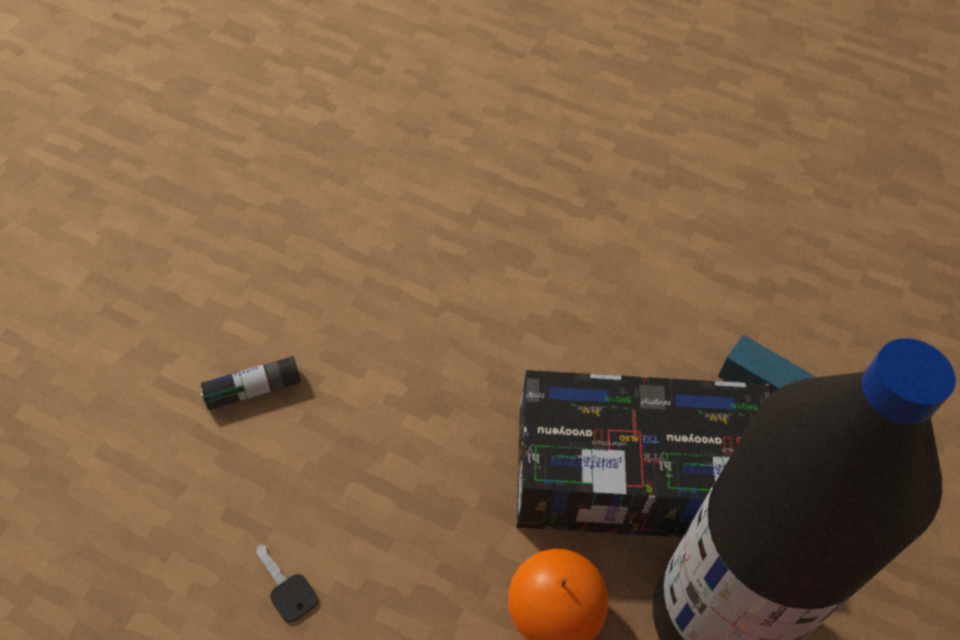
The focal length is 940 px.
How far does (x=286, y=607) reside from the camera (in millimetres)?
609

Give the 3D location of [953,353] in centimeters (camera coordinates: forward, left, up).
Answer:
(74.5, -37.5, -2.7)

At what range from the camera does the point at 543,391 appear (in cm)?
63.6

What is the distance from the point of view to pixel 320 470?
2.192 ft

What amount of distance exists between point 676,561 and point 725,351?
0.746ft

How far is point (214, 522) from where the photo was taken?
25.34 inches

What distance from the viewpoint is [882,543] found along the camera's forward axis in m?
0.401

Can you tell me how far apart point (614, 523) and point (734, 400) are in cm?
11.7

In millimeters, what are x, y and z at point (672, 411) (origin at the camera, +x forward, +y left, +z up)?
(631, -129, -62)

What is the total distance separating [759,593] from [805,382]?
11.4cm

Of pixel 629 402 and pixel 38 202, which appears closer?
pixel 629 402

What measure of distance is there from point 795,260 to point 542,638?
1.319ft

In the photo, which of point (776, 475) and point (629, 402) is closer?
point (776, 475)

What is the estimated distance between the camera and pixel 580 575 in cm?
57.4

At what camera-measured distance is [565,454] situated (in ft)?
2.002

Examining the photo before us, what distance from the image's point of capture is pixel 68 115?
85.8cm

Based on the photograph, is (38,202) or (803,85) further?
(803,85)
